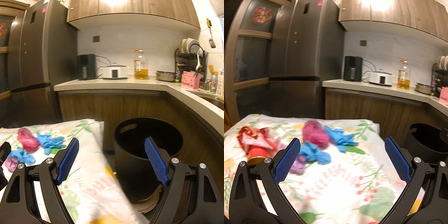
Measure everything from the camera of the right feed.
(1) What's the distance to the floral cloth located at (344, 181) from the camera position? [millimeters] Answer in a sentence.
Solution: From the viewpoint of this photo, the floral cloth located at (344, 181) is 214 millimeters away.
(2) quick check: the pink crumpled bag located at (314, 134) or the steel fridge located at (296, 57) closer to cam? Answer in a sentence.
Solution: Looking at the pink crumpled bag located at (314, 134) and the steel fridge located at (296, 57), the camera sits closer to the pink crumpled bag.
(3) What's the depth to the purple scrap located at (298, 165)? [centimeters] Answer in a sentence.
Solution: The camera is separated from the purple scrap located at (298, 165) by 22.6 centimeters.
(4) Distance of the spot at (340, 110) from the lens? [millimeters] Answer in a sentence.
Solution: The camera is separated from the spot at (340, 110) by 989 millimeters.
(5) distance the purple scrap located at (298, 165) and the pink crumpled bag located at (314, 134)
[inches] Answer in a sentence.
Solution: The real-world distance between the purple scrap located at (298, 165) and the pink crumpled bag located at (314, 134) is approximately 4.0 inches.
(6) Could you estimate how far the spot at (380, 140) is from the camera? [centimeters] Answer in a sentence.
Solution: Measured from the camera, the spot at (380, 140) is 40.2 centimeters away.
